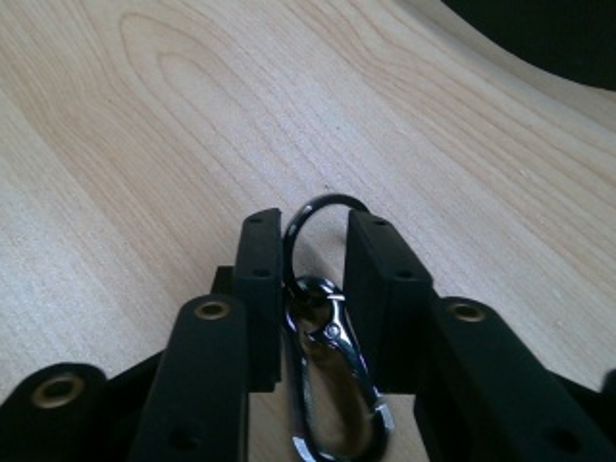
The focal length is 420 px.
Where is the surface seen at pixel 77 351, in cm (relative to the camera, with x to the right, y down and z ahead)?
(-5.9, 3.1, 10.3)

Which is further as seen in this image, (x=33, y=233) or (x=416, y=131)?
(x=416, y=131)

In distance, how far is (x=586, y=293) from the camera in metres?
0.123

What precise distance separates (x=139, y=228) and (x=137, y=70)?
5.4 centimetres

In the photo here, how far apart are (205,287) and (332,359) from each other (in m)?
0.040

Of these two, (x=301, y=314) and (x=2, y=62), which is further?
(x=2, y=62)

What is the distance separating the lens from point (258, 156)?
4.96 inches

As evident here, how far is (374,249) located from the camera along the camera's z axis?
82mm

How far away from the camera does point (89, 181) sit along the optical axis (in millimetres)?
117

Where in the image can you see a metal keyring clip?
(324, 337)

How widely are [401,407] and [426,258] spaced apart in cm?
4.3

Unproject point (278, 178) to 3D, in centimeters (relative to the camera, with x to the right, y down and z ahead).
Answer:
(-0.9, -1.6, 12.4)

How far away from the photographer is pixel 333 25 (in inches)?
5.73

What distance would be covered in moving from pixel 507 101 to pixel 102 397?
14.4 cm

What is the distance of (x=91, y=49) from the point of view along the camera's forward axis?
5.19 inches

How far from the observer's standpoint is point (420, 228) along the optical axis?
12.4 cm

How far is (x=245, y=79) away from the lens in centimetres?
13.4

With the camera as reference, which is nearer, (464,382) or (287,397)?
(464,382)
